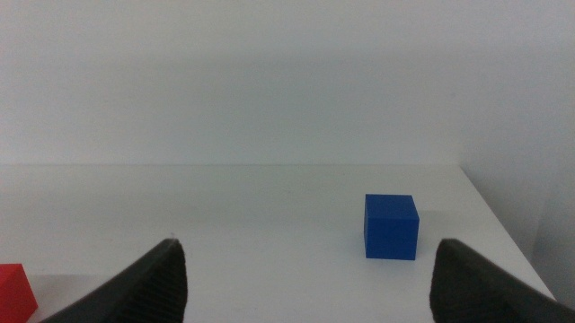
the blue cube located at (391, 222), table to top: 5.1 centimetres
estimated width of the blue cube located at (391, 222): 5.3 centimetres
